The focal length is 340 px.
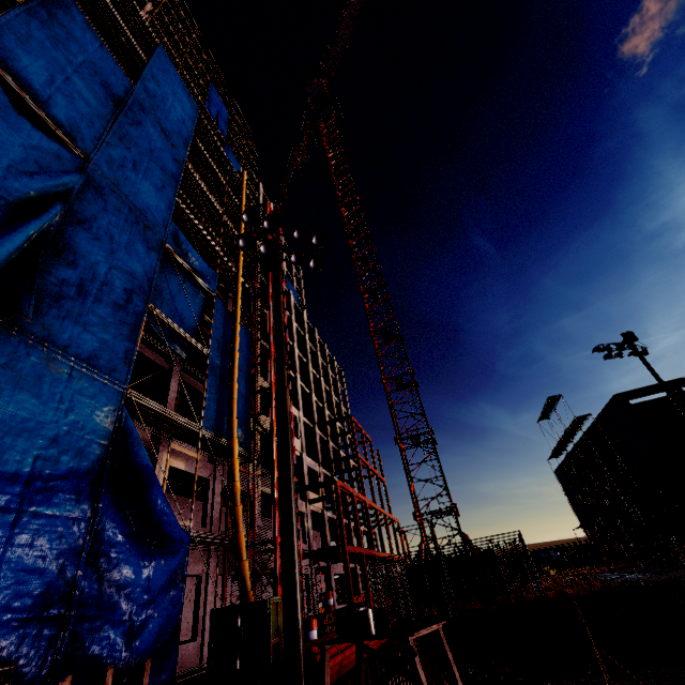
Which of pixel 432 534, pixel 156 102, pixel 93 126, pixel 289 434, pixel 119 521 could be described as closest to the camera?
pixel 289 434

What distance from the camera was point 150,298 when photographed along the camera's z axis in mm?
14047

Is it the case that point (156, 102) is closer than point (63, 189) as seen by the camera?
No

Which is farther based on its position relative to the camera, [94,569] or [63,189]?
[63,189]

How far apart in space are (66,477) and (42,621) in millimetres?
2993

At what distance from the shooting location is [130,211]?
14461mm

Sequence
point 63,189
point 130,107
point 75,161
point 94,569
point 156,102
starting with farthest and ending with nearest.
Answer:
point 156,102, point 130,107, point 75,161, point 63,189, point 94,569

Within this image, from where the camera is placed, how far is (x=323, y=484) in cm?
2388

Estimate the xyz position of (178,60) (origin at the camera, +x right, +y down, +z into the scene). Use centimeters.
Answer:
(-1694, -2908, 3531)

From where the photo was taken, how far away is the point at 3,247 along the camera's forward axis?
8.57 metres

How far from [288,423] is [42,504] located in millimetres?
6227

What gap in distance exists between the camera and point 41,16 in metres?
12.9

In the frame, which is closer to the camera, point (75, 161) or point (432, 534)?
point (75, 161)

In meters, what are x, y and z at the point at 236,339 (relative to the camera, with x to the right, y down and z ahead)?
(-5.93, -0.15, 19.08)

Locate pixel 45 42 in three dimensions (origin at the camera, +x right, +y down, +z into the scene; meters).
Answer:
(-11.05, -11.17, 12.74)

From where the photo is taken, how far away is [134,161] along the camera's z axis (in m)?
15.8

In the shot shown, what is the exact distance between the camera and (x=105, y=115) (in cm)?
1483

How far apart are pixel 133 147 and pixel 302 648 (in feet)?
65.1

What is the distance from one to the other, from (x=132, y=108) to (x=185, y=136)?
524 centimetres

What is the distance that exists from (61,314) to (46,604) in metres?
7.31

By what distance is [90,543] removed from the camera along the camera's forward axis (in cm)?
897

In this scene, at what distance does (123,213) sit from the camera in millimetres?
14031

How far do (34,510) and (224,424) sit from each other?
8564 mm
